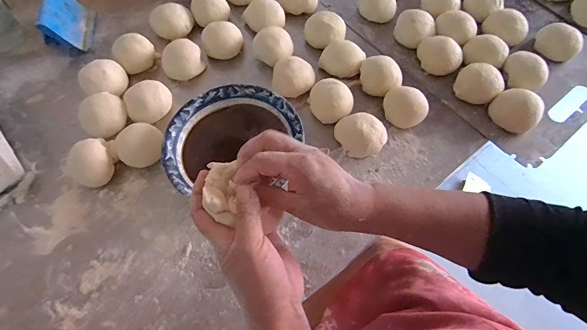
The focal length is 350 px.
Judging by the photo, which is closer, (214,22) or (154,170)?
(154,170)

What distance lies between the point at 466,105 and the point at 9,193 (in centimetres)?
65.2

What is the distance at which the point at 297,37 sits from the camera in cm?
61.5

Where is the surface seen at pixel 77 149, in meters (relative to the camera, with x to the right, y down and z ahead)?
(-0.282, -0.020, 0.469)

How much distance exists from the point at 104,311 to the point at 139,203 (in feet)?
0.433

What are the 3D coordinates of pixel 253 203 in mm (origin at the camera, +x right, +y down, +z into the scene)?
(-35, 34, 311)

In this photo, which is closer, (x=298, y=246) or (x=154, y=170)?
(x=298, y=246)

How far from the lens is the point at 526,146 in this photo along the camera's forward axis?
49.6 centimetres

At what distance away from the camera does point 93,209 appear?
468 millimetres

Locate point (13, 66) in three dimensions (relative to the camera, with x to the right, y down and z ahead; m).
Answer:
(-0.455, -0.161, 0.584)

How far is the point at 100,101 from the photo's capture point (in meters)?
0.496

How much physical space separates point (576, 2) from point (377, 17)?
0.357 meters

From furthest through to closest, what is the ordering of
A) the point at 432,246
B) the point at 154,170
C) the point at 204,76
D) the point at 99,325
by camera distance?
1. the point at 204,76
2. the point at 154,170
3. the point at 99,325
4. the point at 432,246

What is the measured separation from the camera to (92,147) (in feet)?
1.528

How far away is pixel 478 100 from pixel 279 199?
36.9 cm

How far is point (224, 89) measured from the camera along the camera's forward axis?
490 millimetres

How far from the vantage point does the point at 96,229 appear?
1.497 feet

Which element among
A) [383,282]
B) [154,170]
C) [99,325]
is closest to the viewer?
[99,325]

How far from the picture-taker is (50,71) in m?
0.582

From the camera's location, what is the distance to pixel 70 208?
47.0 centimetres

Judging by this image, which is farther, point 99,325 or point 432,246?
point 99,325

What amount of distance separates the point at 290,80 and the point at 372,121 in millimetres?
135
